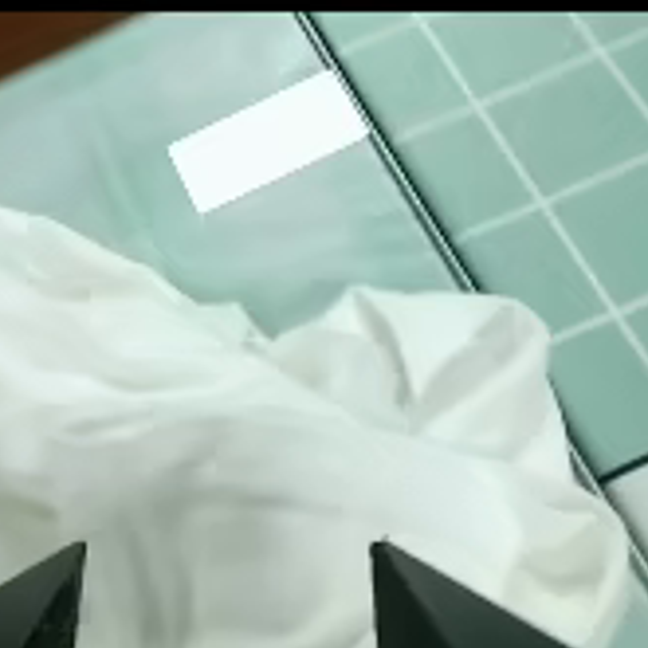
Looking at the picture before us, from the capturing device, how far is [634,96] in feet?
1.237

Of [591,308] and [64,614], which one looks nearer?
[64,614]

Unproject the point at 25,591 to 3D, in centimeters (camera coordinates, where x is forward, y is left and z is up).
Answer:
(15.5, 5.4, -4.8)

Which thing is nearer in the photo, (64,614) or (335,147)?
(64,614)

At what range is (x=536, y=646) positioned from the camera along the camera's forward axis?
142 millimetres

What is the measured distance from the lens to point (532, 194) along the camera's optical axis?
36.1cm

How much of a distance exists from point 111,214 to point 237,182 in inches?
2.06

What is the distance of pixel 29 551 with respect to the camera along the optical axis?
29.7cm

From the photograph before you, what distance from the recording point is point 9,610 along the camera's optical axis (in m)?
0.145

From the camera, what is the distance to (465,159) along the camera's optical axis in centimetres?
36.8

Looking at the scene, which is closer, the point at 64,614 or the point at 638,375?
the point at 64,614

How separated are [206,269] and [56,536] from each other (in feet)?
0.379

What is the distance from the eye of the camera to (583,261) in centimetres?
34.8

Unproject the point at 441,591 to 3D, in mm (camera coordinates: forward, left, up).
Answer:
(165, -22, -49)

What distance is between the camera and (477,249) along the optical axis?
0.352 metres

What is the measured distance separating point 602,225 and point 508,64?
0.080 meters

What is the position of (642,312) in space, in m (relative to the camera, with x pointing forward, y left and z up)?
(0.340, -0.113, 0.004)

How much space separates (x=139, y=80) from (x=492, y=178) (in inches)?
6.02

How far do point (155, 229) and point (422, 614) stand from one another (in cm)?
23.3

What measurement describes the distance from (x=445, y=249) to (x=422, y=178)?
0.033 meters

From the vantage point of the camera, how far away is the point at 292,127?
1.223ft
